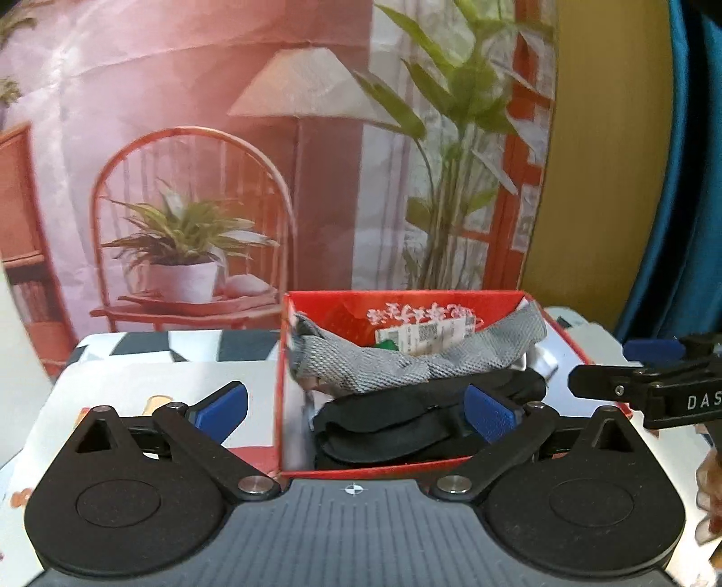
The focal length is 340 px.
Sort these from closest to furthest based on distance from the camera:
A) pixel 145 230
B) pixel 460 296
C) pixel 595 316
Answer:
1. pixel 460 296
2. pixel 145 230
3. pixel 595 316

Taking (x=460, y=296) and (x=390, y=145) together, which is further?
(x=390, y=145)

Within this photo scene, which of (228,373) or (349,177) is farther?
(349,177)

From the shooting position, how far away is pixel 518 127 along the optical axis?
52.2 cm

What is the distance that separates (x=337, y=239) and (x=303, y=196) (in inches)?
3.90

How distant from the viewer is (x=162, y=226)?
516mm

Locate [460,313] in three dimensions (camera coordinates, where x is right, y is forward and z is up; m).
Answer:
(0.126, 0.390, -0.011)

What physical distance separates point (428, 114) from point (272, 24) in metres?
0.301

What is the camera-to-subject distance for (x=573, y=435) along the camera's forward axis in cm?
7.8

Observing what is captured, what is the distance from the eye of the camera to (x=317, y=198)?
549 millimetres

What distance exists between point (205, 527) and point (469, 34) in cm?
67.0

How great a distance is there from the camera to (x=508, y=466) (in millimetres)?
64

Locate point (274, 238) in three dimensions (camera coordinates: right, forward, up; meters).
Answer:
(-0.140, 0.572, 0.114)

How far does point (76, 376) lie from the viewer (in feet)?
1.192

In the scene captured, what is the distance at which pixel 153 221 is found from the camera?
19.93 inches

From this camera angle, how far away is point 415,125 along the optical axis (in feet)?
1.661

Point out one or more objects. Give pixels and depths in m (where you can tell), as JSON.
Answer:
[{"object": "grey mesh cloth", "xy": [384, 361]}, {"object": "white patterned cloth", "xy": [136, 384], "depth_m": 0.377}, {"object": "red cardboard box", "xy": [406, 300], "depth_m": 0.375}]

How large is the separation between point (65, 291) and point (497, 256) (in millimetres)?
925
